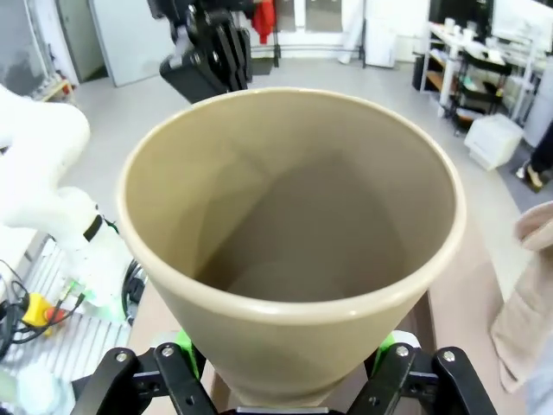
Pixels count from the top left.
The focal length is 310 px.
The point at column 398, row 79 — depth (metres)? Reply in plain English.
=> Roughly 2.96 m from the viewpoint.
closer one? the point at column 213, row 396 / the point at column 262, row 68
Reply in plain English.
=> Going with the point at column 213, row 396.
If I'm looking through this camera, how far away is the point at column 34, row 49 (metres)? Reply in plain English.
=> Roughly 2.03 m from the viewpoint.
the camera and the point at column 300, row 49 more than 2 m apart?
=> yes
